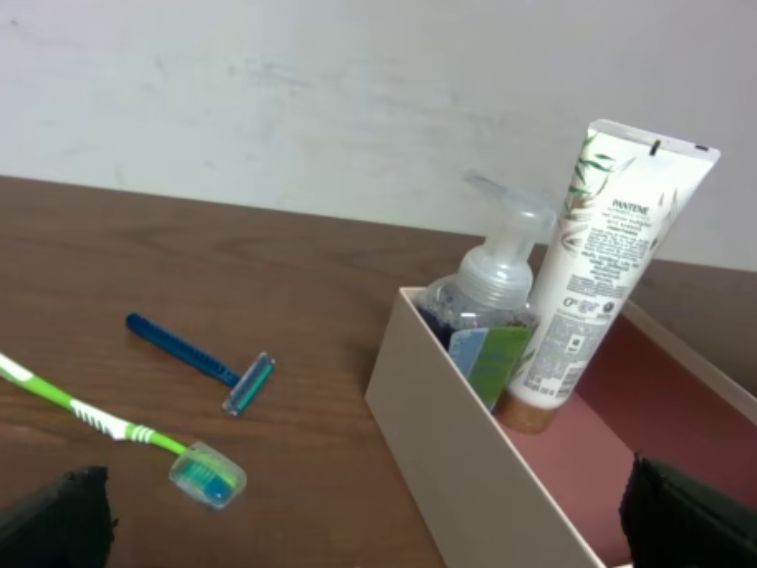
> L/R offset to the green toothbrush from the tips?
My estimate is 80 mm to the left.
> need to line up on the tube, how much each way
158 mm to the right and 6 mm up in the gripper's frame.
> how far sideways is the blue handle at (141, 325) from the tool tip
Close to 153 mm to the left.
> how should u move the fingers to reach the box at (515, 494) (side, height, depth)
67 mm to the right, 101 mm down and 96 mm forward from the fingertips.
> If we only count the gripper's forward direction, how far is the green toothbrush from the fingertips?
That'd be 146 mm.
